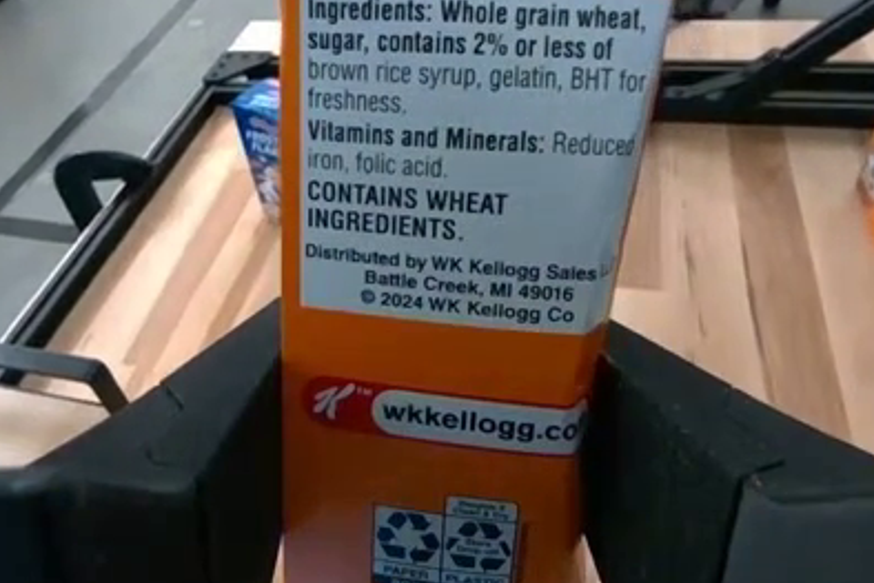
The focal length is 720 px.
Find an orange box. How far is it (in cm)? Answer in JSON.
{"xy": [478, 9], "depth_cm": 7.0}
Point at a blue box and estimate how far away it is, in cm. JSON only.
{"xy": [256, 107], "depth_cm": 53.1}
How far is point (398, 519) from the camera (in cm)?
8.9
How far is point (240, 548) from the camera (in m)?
0.072
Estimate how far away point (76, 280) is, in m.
0.585
